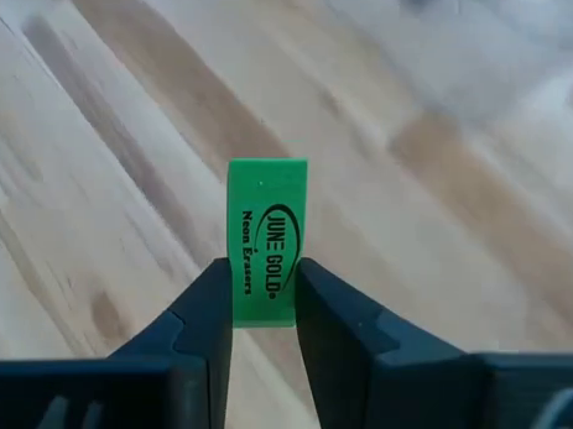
The maximum extent of the green eraser is roughly 0.043 m.
To fit around the green eraser, the fingers should spread 0.018 m.
